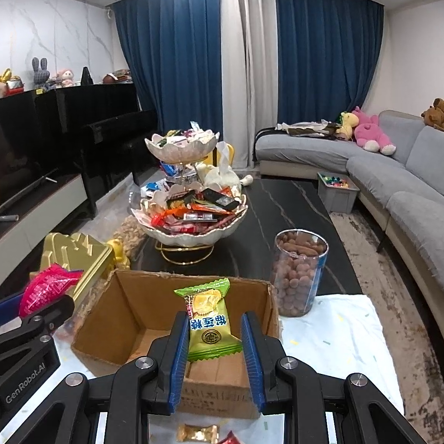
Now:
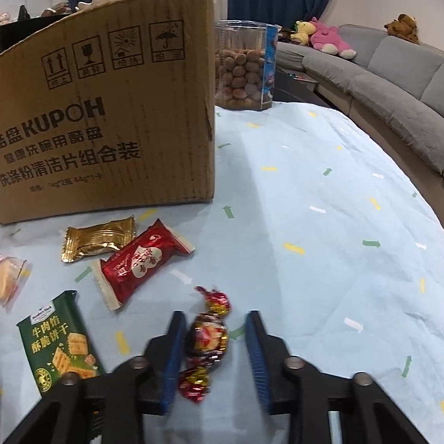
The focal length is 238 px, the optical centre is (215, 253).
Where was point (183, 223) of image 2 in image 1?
[242, 430]
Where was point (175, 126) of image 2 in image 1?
[247, 410]
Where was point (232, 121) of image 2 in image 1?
hidden
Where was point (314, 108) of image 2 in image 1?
[343, 307]
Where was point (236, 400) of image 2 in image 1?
out of view
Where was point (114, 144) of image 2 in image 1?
[215, 408]
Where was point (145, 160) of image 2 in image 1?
[229, 412]
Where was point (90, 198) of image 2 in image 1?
[192, 412]
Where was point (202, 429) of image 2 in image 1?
out of view
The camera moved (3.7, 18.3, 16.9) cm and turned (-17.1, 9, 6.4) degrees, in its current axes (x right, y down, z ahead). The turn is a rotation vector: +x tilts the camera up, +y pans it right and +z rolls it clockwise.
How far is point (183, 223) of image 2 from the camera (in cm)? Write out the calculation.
Same point in image 1: (242, 430)
Lens distortion: too large to triangulate
Depth by eye ≈ 17.1 cm
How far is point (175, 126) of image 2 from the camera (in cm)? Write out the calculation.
Same point in image 1: (247, 410)
Lens distortion: too large to triangulate
Depth by eye ≈ 12.5 cm
